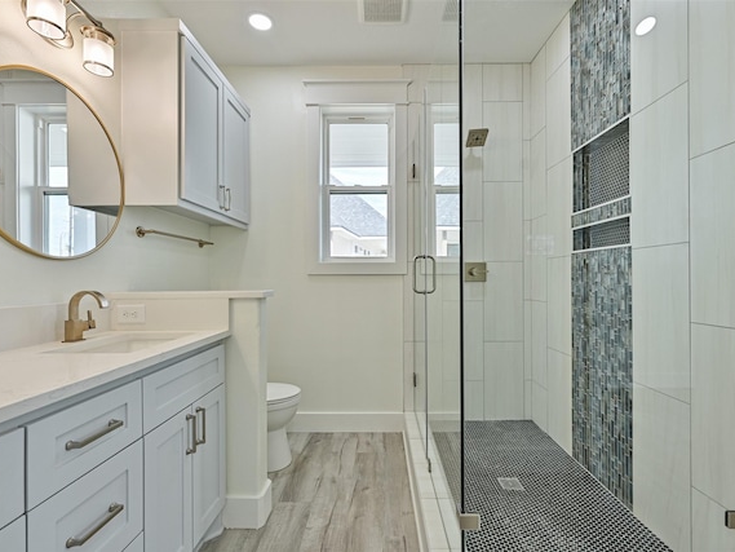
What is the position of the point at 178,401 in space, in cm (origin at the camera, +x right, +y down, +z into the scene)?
(-63, 42, 139)

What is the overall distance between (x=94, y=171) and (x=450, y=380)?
66.7 inches

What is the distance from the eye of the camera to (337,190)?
304cm

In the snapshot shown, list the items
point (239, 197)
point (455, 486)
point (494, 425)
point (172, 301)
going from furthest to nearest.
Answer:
1. point (239, 197)
2. point (494, 425)
3. point (172, 301)
4. point (455, 486)

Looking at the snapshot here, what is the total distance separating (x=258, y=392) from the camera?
1793 millimetres

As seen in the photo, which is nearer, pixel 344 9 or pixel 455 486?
pixel 455 486

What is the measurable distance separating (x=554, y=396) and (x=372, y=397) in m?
1.24

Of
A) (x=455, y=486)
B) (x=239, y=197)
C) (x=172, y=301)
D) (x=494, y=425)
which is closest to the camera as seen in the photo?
(x=455, y=486)

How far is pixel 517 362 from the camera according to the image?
2217mm

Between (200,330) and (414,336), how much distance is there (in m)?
1.54

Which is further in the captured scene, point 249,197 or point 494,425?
point 249,197

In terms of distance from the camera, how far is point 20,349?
1373mm

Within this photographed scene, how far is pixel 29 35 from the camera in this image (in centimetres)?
148

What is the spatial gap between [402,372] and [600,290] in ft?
4.82

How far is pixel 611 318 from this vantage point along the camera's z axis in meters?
1.78

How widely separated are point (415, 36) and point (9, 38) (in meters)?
2.01

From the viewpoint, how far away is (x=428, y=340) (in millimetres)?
2202

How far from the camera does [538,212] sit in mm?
2205

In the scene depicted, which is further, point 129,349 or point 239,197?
point 239,197

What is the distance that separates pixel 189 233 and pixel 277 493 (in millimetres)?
1629

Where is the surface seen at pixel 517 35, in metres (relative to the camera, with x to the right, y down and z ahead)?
(0.72, -1.15, 1.96)

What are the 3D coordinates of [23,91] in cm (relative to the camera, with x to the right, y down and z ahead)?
(-119, -64, 145)

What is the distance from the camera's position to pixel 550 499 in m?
1.72
